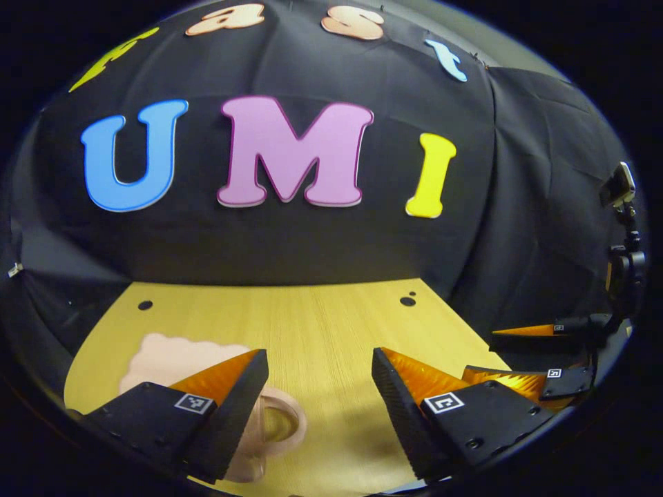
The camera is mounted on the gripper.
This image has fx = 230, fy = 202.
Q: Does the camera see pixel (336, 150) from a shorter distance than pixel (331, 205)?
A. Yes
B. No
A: A
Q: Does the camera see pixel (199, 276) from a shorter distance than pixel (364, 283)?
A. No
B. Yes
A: B
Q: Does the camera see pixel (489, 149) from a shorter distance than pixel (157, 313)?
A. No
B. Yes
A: A
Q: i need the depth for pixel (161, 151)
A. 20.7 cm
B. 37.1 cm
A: B
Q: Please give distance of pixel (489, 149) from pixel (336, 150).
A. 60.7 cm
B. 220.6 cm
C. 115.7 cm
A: A
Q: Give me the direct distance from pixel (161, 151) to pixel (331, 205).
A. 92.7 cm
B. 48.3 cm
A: B
